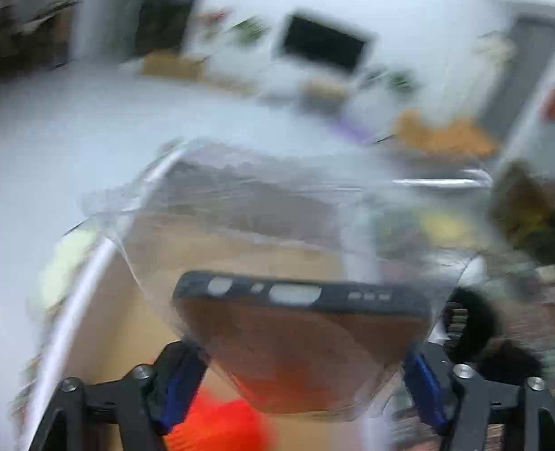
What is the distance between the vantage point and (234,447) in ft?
0.740

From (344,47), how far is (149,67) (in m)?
1.980

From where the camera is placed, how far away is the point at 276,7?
217.9 centimetres

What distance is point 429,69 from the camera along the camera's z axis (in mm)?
2271

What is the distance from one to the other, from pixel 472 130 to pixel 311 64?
5.706 ft

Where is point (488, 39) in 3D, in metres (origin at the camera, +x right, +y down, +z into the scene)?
(2.103, -2.003, 1.741)

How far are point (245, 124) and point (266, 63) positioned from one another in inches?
37.16

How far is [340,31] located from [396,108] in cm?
103.3

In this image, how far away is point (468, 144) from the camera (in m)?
2.011

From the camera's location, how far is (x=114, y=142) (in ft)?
5.057

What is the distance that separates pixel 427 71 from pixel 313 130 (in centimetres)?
147.9

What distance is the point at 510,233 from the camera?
1924 mm

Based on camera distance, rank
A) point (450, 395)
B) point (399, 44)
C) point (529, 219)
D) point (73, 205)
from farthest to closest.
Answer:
1. point (399, 44)
2. point (529, 219)
3. point (73, 205)
4. point (450, 395)

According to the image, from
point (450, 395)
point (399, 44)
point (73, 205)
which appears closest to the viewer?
point (450, 395)

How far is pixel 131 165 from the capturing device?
4.687 ft

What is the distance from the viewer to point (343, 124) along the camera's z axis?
8.929 ft

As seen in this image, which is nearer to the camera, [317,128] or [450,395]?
[450,395]

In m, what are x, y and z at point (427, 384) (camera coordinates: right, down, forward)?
(0.045, 0.048, 0.065)

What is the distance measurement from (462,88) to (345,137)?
56.66 inches

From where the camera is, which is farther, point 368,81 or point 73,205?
point 368,81

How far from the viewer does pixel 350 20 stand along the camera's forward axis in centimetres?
216.2

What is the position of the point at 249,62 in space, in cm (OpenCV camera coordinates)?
(-32.0, -168.3, 250.1)

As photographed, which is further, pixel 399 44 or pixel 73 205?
pixel 399 44
